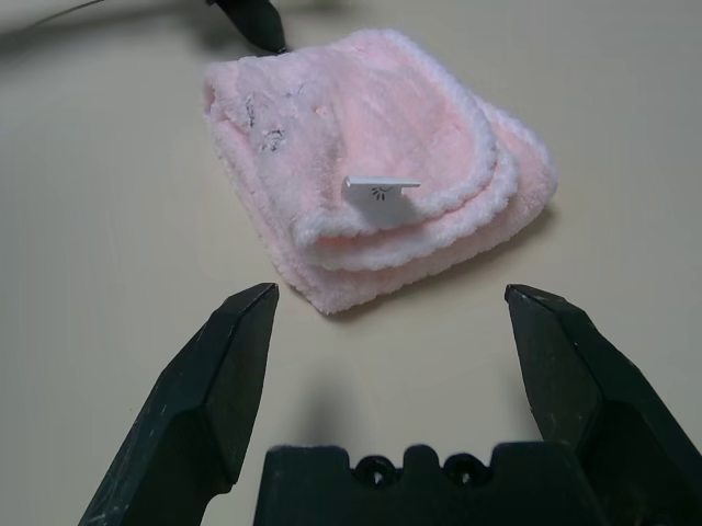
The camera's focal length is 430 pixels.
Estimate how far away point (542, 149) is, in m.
0.211
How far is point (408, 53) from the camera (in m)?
0.244
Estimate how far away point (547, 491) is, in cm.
5.9
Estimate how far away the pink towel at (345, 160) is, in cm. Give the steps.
True size ≈ 13.6 cm
Opposite edges: (244, 203), (483, 102)
Size in pixels = sqrt((483 - 244)^2 + (203 - 102)^2) = 259 px
Distance from the camera = focal length * true size / size in pixels = 430 * 13.6 / 259 = 22.6 cm
